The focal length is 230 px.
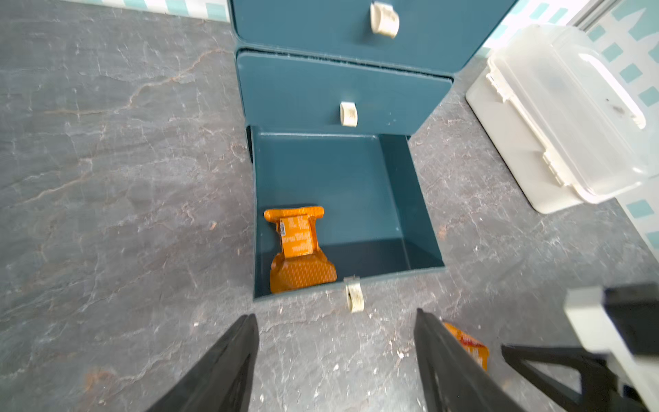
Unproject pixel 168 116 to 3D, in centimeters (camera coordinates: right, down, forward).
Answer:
(-20.7, -9.8, 29.0)

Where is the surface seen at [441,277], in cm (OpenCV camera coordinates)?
(13.9, 9.3, 29.2)

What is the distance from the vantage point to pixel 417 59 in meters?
0.185

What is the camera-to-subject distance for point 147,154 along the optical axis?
0.870ft

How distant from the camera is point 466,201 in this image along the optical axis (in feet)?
1.157

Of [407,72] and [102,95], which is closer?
[407,72]

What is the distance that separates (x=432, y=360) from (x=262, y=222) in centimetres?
22.2

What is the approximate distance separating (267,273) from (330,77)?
18.9cm

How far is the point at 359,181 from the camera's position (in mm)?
317

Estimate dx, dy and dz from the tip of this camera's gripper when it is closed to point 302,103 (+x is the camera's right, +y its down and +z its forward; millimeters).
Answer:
(-27, -130, 108)

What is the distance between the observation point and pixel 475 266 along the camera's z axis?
1.019 ft

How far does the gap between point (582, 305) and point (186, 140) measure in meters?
0.395

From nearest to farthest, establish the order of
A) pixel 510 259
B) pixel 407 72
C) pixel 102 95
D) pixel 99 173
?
pixel 407 72 < pixel 99 173 < pixel 102 95 < pixel 510 259

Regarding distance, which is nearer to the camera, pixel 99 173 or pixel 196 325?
pixel 196 325

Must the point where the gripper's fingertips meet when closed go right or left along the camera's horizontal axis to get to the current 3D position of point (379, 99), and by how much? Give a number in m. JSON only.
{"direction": "right", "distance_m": 0.042}

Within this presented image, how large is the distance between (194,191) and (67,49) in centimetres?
25.1

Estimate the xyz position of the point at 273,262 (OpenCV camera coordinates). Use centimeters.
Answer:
(-6.2, 6.1, 24.2)

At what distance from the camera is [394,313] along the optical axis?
0.858 feet

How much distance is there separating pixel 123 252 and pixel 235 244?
101 millimetres

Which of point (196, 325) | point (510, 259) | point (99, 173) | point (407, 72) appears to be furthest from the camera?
point (510, 259)

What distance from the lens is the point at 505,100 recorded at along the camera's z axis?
15.07 inches

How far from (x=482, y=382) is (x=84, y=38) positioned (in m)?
0.506

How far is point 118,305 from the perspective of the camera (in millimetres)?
206

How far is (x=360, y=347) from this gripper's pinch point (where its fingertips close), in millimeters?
174

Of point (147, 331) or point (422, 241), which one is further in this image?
point (422, 241)

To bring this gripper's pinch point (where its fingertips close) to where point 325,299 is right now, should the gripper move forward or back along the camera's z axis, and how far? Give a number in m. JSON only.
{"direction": "forward", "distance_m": 0.156}

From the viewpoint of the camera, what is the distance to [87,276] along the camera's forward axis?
20.8 cm
